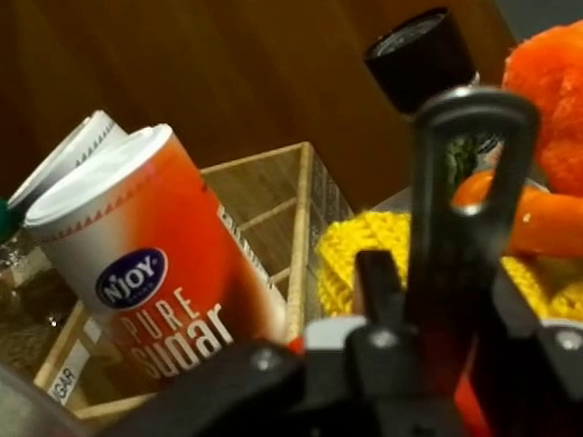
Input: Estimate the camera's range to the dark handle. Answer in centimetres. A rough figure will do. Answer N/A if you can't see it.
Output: 14 cm.
